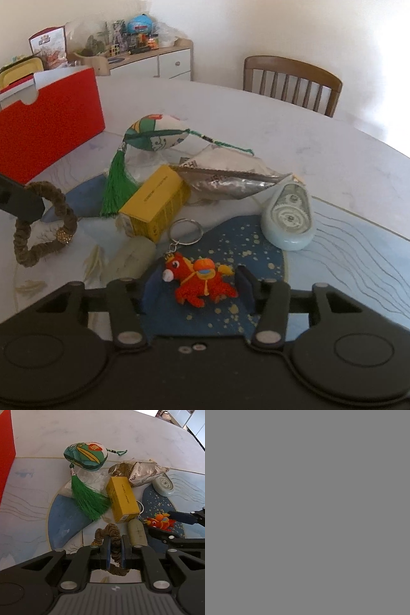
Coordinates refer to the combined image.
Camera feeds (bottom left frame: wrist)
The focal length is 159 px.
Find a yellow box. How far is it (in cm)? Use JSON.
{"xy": [122, 499], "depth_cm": 23.9}
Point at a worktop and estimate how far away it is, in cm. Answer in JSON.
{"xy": [53, 423], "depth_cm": 33.7}
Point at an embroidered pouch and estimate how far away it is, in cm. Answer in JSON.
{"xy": [85, 456], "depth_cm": 22.6}
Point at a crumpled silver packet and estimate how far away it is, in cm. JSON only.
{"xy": [144, 473], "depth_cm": 26.5}
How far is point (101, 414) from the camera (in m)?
0.421
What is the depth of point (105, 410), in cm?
44.4
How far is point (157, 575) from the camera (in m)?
0.066
